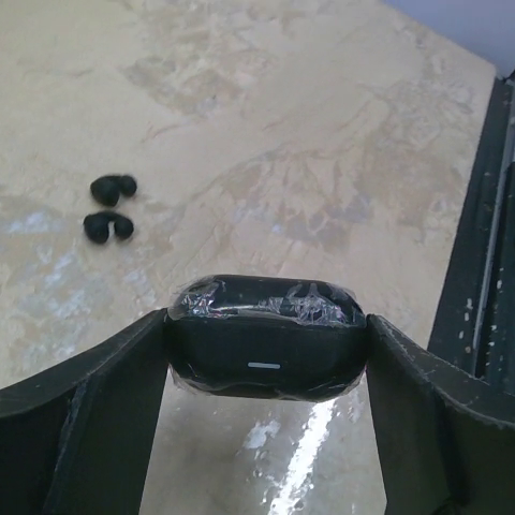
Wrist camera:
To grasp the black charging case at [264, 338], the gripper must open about 3.8 cm.
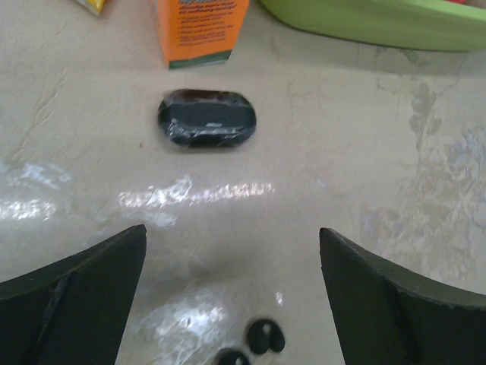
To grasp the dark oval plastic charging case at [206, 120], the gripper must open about 3.7 cm.
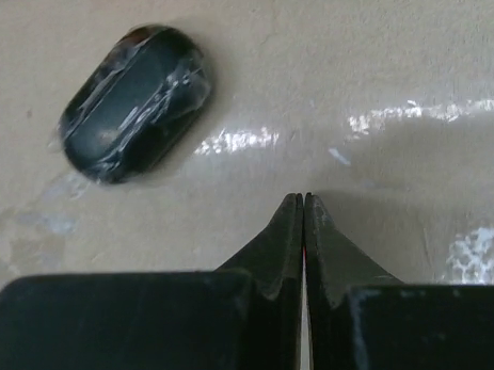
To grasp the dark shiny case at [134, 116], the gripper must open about 3.7 cm.
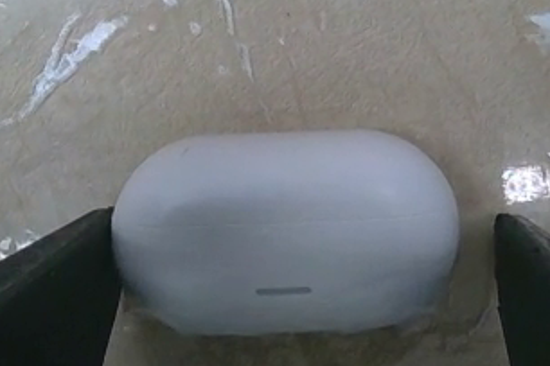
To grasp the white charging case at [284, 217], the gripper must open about 3.8 cm.
